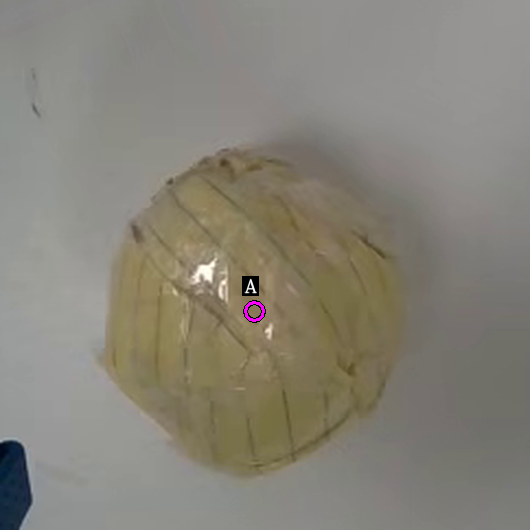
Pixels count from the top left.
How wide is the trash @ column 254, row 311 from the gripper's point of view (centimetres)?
6.4
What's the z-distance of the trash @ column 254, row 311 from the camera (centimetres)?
16.6
